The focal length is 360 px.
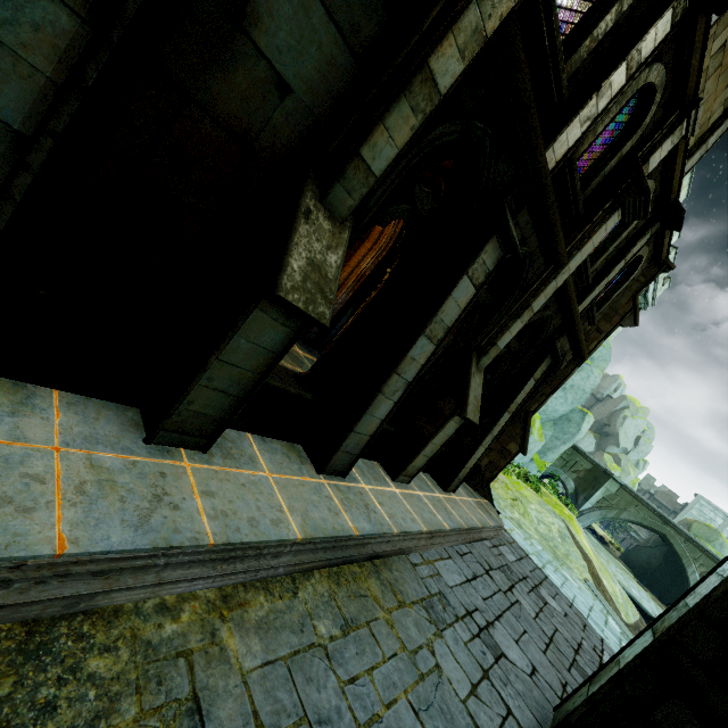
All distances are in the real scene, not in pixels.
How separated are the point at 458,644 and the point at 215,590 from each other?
3.69m

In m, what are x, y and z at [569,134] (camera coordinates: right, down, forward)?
(3.04, -3.40, 5.39)

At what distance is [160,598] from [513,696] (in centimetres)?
493

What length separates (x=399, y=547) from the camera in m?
5.89

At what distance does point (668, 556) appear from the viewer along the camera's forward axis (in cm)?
2695

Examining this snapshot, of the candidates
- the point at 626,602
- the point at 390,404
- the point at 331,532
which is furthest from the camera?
the point at 626,602

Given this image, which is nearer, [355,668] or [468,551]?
[355,668]

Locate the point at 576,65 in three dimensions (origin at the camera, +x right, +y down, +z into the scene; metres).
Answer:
(2.87, -4.04, 4.93)

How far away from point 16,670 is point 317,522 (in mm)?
2859

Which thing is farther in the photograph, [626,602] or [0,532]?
[626,602]

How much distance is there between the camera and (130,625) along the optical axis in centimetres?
253

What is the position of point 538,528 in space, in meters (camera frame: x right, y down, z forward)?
(7.48, 7.04, 15.59)

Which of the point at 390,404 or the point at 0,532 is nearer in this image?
the point at 0,532

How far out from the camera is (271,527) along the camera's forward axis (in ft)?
12.7

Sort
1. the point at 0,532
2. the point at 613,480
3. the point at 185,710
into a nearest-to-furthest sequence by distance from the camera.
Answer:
the point at 0,532, the point at 185,710, the point at 613,480

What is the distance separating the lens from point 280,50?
2955mm

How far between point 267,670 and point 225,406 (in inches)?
91.9

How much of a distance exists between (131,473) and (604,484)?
3456 cm

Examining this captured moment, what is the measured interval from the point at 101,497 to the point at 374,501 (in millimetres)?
4184

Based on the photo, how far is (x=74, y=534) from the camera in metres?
2.46

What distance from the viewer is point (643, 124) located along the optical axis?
6543 mm

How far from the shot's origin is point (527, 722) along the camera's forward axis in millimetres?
4652

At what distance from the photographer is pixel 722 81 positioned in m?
9.31
